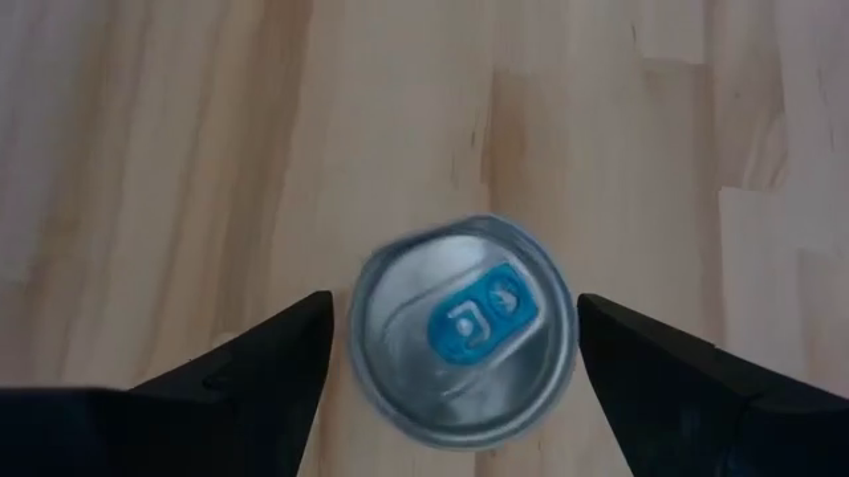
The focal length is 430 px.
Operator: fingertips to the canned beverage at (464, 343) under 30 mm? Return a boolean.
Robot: true
